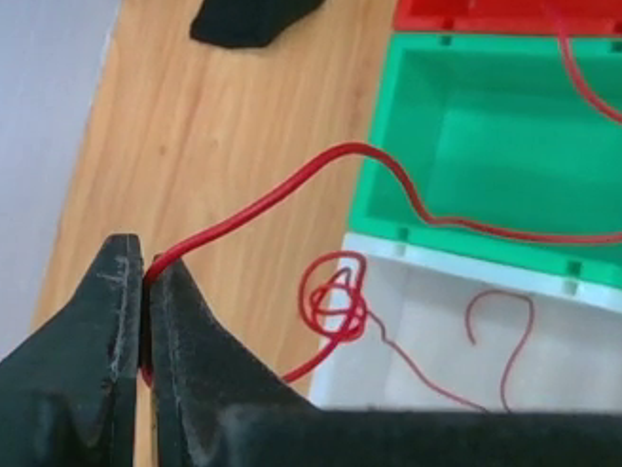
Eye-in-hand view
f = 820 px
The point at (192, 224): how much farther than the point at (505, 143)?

110 mm.

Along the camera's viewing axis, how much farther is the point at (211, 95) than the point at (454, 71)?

140 mm.

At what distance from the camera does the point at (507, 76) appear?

499 mm.

